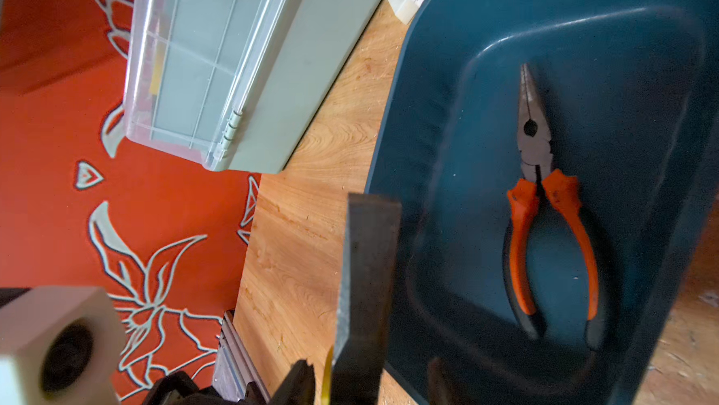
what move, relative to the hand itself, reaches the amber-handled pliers 10.8 cm to the right, 3.4 cm up, 8.5 cm forward
